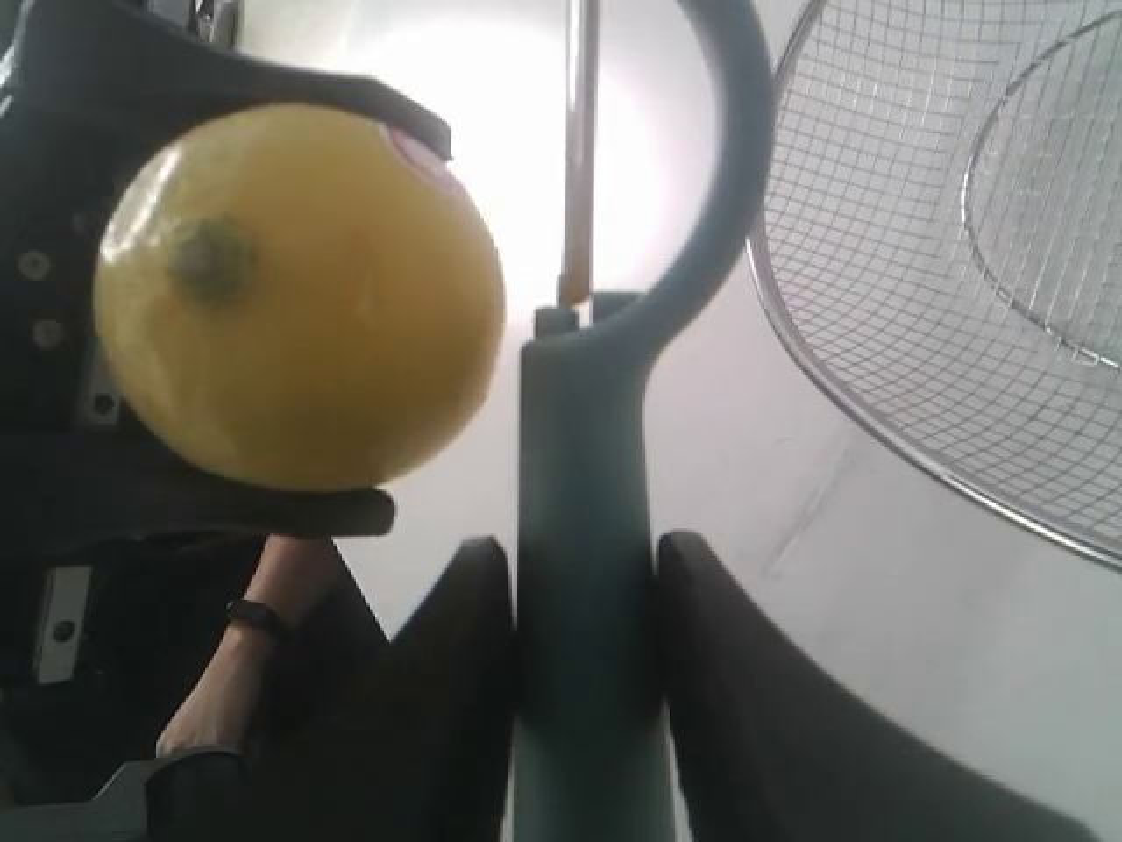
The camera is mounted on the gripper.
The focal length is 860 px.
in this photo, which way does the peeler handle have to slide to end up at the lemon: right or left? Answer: left
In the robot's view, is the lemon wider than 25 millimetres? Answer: yes
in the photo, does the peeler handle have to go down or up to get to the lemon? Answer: up
